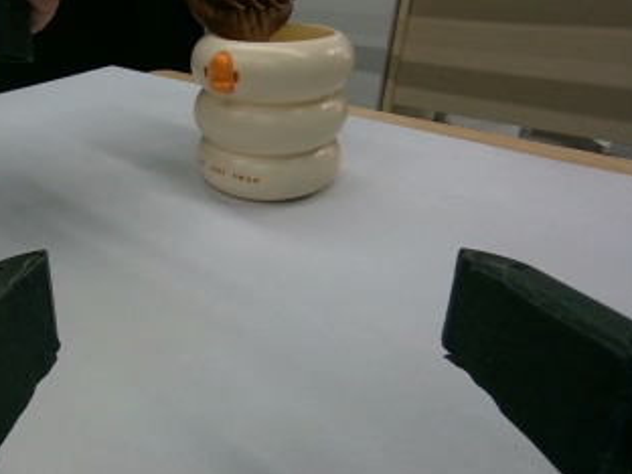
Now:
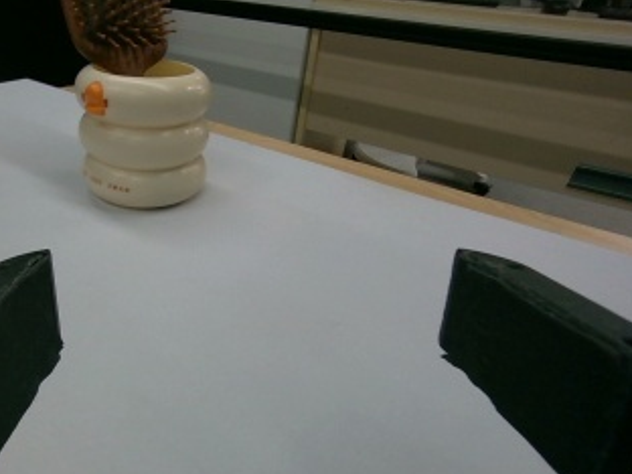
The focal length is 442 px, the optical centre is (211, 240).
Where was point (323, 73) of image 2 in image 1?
[412, 41]
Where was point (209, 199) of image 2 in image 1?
[346, 187]
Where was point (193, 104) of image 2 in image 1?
[336, 71]
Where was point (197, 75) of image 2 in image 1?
[337, 37]
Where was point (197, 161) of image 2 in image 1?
[332, 144]
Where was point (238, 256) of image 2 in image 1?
[400, 257]
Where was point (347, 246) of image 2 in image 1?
[538, 241]
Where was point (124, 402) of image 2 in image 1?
[313, 463]
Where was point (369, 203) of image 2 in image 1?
[546, 185]
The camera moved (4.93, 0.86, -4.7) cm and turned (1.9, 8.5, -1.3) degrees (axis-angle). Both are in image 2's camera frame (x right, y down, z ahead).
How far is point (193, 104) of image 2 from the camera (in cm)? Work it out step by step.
Same point in image 1: (336, 71)
Lens distortion: small
Without the rotation = (336, 71) rotated by (-1.9, -8.5, 1.3) degrees = (270, 94)
Parallax in x = 270 − 193 = 77 px
Pixels from centre = 270 − 211 = 59 px
Depth = (focal length × move right − pixels from centre × move ahead) ÷ parallax = (442 × 4.93 − 59 × (-4.7)) ÷ 77 = (2179.06 − (-277.3)) ÷ 77 = 2456.36 ÷ 77 = 31.9 cm
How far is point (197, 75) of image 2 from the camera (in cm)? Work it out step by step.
Same point in image 1: (337, 37)
Lens distortion: small
Without the rotation = (337, 37) rotated by (-1.9, -8.5, 1.3) degrees = (271, 62)
Parallax in x = 271 − 197 = 74 px
Pixels from centre = 271 − 211 = 60 px
Depth = (focal length × move right − pixels from centre × move ahead) ÷ parallax = (442 × 4.93 − 60 × (-4.7)) ÷ 74 = (2179.06 − (-282)) ÷ 74 = 2461.06 ÷ 74 = 33.3 cm
